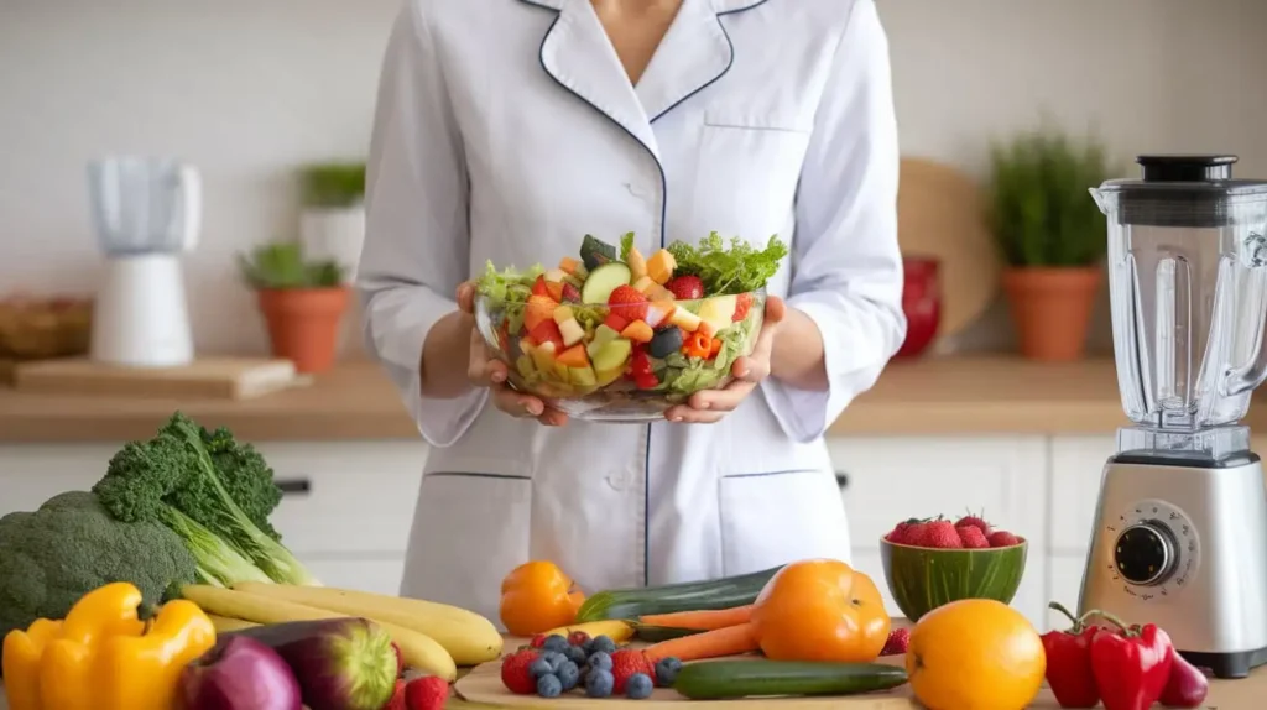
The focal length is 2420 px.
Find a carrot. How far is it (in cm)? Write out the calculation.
Position in the image: (705, 645)
Edge pixels: (644, 653), (755, 637)
Size in the image = √((755 − 644)² + (653 − 637)²) = 112 px
Real size ≈ 8.3 cm
Distance = focal length × real size / size in the image = 2420 × 8.3 / 112 = 179.3 cm
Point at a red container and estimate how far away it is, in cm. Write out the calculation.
Position in the image: (919, 304)
Edge pixels: (916, 356), (924, 257)
Size in the image = √((924 − 916)² + (356 − 257)²) = 99 px
Real size ≈ 13.6 cm
Distance = focal length × real size / size in the image = 2420 × 13.6 / 99 = 332.4 cm
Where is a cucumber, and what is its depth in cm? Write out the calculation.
Position in the image: (785, 678)
Edge pixels: (673, 684), (906, 675)
Size in the image = √((906 − 673)² + (684 − 675)²) = 233 px
Real size ≈ 16.3 cm
Distance = focal length × real size / size in the image = 2420 × 16.3 / 233 = 169.3 cm
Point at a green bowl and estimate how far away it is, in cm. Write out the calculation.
Position in the image: (950, 575)
Edge pixels: (885, 579), (1023, 570)
Size in the image = √((1023 − 885)² + (579 − 570)²) = 138 px
Real size ≈ 10.8 cm
Distance = focal length × real size / size in the image = 2420 × 10.8 / 138 = 189.4 cm
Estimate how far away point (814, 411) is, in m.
2.108
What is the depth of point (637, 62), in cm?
215.3
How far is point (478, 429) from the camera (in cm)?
215.4
